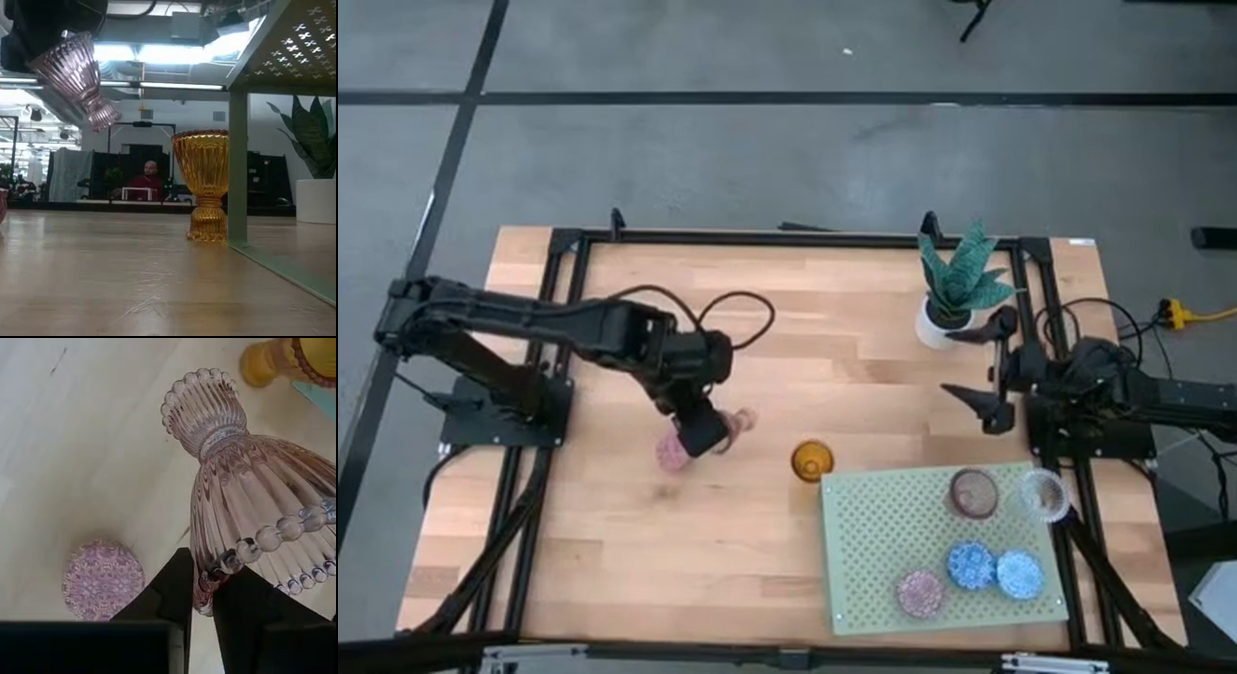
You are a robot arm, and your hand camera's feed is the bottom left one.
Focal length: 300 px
[INFO] closer to viewer point x=16, y=371 vs point x=222, y=444: Point x=222, y=444
[INFO] the small round pink patterned cup seen at x=103, y=578 depth from viewpoint: 8.8 inches
[INFO] point x=19, y=586 depth: 9.5 inches
[INFO] point x=68, y=388 observed depth: 9.0 inches
[INFO] lens-to-point x=51, y=381 distance: 8.9 inches
